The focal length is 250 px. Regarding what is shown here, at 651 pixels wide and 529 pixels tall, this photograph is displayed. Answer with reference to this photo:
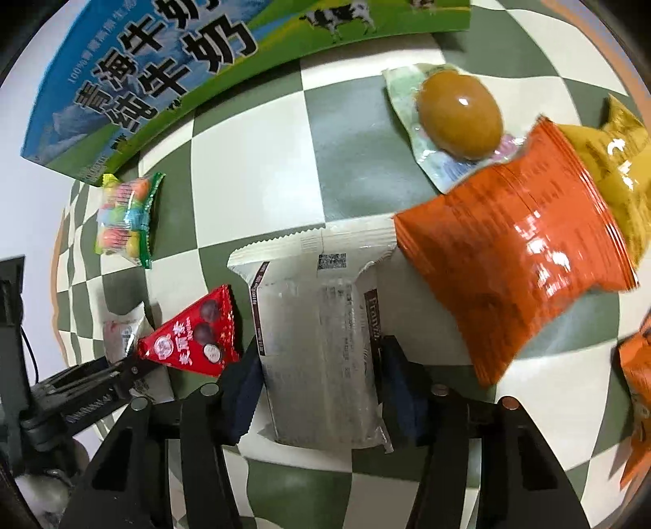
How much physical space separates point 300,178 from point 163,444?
12.8 cm

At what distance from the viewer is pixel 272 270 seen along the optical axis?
0.334 ft

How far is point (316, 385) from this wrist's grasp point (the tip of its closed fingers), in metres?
0.038

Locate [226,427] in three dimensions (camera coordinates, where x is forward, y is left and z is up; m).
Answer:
(0.061, 0.029, -0.045)

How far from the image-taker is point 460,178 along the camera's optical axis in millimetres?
95

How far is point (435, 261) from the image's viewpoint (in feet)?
0.308

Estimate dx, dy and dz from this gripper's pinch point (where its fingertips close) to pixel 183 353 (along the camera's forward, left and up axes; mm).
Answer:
(2, 87, -11)

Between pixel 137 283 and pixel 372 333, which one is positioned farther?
pixel 137 283

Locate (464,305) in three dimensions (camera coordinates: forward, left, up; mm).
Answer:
(91, -57, -12)

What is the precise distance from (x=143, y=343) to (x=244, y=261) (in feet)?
0.335

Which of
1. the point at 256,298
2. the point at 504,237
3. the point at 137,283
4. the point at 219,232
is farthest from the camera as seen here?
the point at 137,283

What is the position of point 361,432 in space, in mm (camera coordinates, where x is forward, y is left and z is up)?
(87, -15, -64)

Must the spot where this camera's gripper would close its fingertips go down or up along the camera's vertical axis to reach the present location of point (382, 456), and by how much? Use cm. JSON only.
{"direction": "down", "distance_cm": 6.9}

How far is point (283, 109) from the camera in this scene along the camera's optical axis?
11.9 cm

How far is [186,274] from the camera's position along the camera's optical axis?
14.8 centimetres

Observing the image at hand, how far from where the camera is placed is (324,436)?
91 mm

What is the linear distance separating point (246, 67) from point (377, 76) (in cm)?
7.8

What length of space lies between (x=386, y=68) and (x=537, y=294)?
131mm

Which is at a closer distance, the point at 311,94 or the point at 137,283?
the point at 311,94

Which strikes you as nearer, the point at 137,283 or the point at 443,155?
the point at 443,155

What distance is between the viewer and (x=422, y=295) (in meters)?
0.108

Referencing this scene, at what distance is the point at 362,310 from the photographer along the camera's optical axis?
92mm

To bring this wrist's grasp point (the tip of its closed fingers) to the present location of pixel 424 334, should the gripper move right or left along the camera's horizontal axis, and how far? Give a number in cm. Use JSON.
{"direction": "right", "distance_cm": 4.6}

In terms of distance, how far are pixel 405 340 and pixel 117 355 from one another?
7.11 inches

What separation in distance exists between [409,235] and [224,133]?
0.418 ft

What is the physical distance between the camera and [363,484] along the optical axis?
0.394ft

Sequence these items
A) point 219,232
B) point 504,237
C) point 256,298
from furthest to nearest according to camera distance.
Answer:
point 219,232
point 256,298
point 504,237
